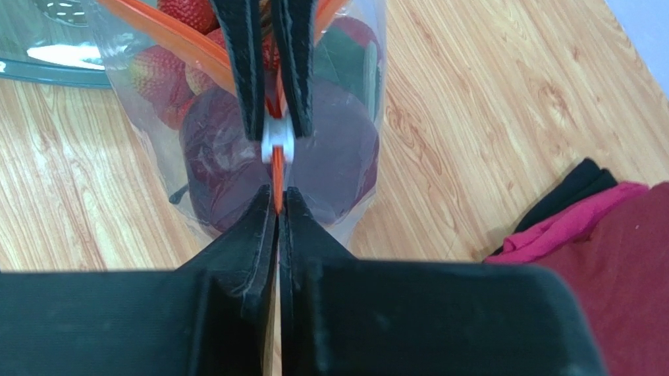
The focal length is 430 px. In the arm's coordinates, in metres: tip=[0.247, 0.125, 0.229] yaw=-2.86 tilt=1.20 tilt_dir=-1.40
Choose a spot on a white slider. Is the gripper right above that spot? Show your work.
White slider: pixel (277, 136)
Going straight down, the gripper lands at: (213, 246)
Offset right in the picture ≈ -0.007 m (measured in the arm's xy plane; from this camera angle, the point appears right of the landing spot)
Offset up in the picture ≈ 0.010 m
Picture right, in the arm's axes = (cos(yaw), sin(yaw)) = (cos(-2.86), sin(-2.86)) = (-0.961, -0.278)
Picture up, in the arm's axes = (-sin(yaw), cos(yaw)) = (0.278, -0.961)
Move = offset right × picture right + offset up × picture up = -0.007 × (-0.961, -0.278) + 0.010 × (0.278, -0.961) = (0.010, -0.008) m
New position = tip + move = (0.247, 0.125) + (0.010, -0.008) = (0.257, 0.117) m
Distance to move = √(0.010² + (-0.008)²) = 0.013 m
Lined up (within 0.02 m)? 0.013 < 0.02, so yes
